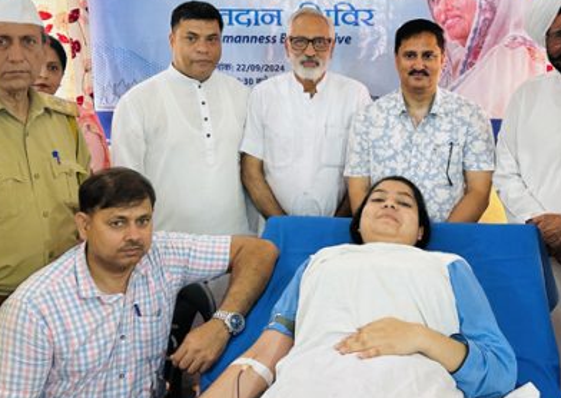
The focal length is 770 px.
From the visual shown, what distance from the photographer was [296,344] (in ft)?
7.59

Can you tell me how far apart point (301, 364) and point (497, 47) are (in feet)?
8.52

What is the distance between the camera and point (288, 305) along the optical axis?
2.47 metres

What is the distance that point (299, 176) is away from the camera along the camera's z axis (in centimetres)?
351

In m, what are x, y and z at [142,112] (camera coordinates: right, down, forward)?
(-0.61, -0.38, 3.45)

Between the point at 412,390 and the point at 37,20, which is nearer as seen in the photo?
the point at 412,390

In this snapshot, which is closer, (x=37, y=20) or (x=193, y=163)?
(x=37, y=20)

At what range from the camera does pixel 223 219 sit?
347cm

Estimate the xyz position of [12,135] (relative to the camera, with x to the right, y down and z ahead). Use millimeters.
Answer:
(-933, -224, 2767)

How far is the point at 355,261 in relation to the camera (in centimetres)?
240

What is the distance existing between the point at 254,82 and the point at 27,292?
235cm

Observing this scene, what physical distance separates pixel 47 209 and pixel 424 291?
1.35m

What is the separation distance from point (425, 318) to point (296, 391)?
46 centimetres

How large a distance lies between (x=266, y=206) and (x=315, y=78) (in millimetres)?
630

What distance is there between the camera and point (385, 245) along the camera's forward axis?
252 centimetres

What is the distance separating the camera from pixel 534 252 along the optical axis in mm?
2738

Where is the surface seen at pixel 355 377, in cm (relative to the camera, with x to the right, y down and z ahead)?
(20, 47, 204)

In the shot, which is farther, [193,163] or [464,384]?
[193,163]

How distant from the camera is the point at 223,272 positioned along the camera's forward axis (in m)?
2.72

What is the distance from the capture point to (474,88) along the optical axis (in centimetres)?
420

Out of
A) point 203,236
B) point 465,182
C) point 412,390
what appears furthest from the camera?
point 465,182

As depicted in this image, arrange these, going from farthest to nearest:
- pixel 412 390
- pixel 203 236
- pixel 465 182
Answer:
1. pixel 465 182
2. pixel 203 236
3. pixel 412 390

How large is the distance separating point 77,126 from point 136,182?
76cm
